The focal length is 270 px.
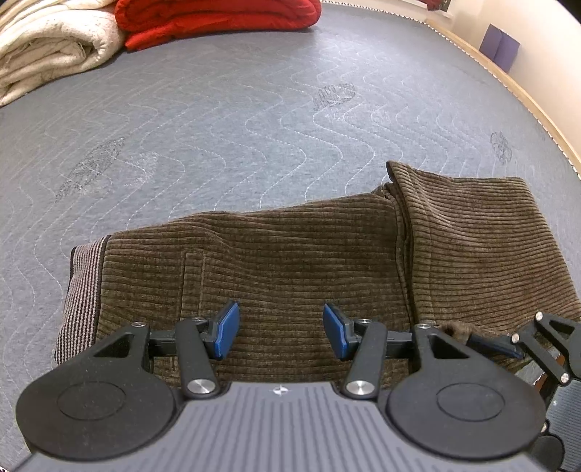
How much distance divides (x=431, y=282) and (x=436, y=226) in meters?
0.06

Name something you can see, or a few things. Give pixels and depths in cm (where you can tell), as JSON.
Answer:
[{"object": "red folded blanket", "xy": [217, 14]}, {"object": "grey quilted mattress", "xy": [254, 108], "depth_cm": 40.7}]

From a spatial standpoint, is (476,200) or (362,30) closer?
(476,200)

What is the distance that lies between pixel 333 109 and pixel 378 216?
28.1 centimetres

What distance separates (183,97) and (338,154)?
0.30 m

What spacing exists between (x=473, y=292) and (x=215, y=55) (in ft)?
2.22

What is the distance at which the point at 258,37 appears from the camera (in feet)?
1.93

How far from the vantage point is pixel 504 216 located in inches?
10.21

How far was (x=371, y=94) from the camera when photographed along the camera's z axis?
0.47m

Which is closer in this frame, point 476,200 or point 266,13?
point 476,200

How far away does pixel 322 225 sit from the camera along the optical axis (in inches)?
9.24

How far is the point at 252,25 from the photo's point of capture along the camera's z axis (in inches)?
23.37

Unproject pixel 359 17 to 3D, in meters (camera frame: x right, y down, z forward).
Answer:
(0.336, -0.984, 0.834)

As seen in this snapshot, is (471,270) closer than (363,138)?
Yes

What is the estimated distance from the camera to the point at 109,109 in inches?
15.59

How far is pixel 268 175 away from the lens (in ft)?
1.11

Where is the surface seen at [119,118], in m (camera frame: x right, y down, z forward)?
(-0.293, -0.225, 0.383)

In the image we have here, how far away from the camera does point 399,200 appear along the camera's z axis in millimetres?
249
